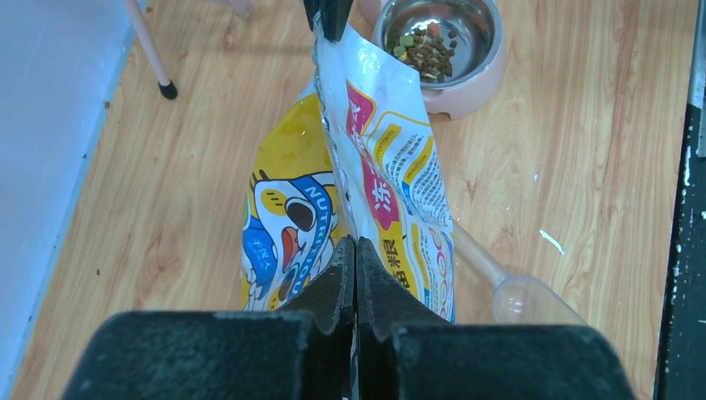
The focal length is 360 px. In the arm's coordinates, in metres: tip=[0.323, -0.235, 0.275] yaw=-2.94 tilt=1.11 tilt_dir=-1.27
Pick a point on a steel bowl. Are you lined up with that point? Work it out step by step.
Steel bowl: at (469, 17)
Where the gripper would land, going straight down: (405, 267)
Error right in the picture: about 0.082 m
Error up in the picture: about 0.280 m
Picture right, in the arm's axes = (cos(yaw), sin(yaw)) = (cos(-2.94), sin(-2.94)) = (-0.980, -0.200)
Picture up, in the arm's axes = (-sin(yaw), cos(yaw)) = (0.200, -0.980)
Move = error right * picture right + error up * picture up = 0.082 * (-0.980, -0.200) + 0.280 * (0.200, -0.980) = (-0.024, -0.291) m
New position = tip + move = (0.323, -0.235) + (-0.024, -0.291) = (0.299, -0.526) m
Length of the move = sqrt((-0.024)^2 + (-0.291)^2) = 0.292 m
Lined up (within 0.02 m)? 0.292 >= 0.02, so no
